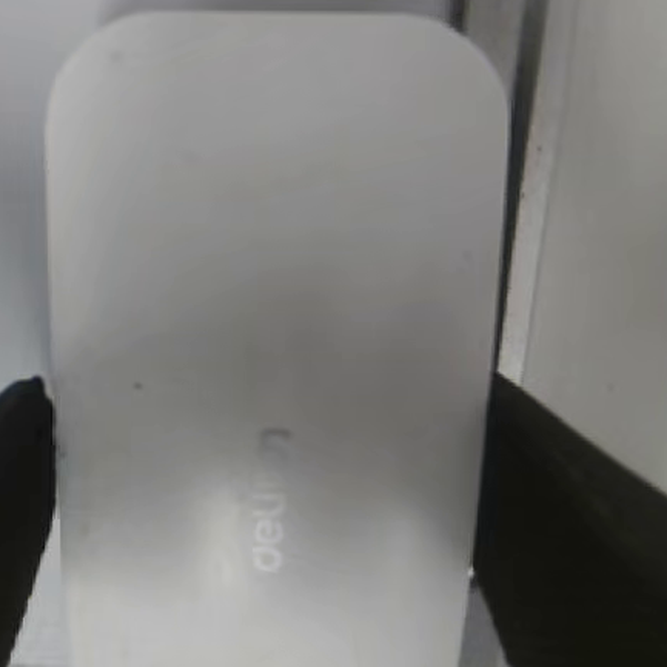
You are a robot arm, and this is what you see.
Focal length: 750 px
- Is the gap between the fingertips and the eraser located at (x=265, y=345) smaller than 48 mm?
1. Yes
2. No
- 1
